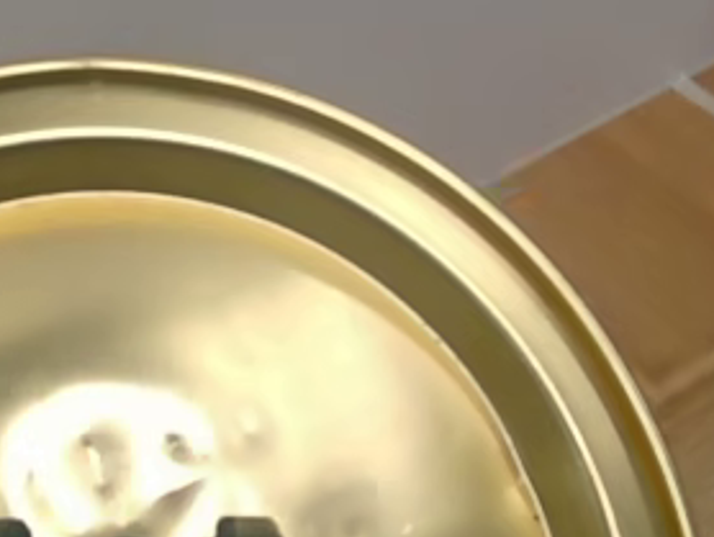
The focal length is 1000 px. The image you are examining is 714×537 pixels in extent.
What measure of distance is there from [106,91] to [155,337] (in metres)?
0.038

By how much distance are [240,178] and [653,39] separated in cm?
44.0

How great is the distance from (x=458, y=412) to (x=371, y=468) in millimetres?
16

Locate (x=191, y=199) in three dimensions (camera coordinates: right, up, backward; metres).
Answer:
(-0.026, 0.011, -0.155)

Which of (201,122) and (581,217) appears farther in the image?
(581,217)

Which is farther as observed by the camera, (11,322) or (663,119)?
(663,119)

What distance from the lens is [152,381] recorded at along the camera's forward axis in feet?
0.484

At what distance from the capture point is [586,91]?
54.1 centimetres

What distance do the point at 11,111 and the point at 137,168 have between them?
21 millimetres

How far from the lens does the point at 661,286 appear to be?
1.610 feet

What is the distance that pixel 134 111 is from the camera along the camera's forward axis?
0.489ft

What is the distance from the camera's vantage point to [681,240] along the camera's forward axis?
509mm

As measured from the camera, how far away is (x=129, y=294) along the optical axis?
0.150 m

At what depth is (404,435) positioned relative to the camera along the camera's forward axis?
0.499 ft

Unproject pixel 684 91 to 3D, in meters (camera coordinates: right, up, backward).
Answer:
(0.179, 0.098, -0.584)

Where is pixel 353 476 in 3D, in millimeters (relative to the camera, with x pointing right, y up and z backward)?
(-1, -31, -149)

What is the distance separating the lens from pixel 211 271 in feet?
0.503

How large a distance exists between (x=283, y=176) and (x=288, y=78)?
256 mm

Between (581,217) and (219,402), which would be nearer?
(219,402)

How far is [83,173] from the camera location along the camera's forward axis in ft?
0.492

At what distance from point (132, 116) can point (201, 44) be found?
8.83 inches
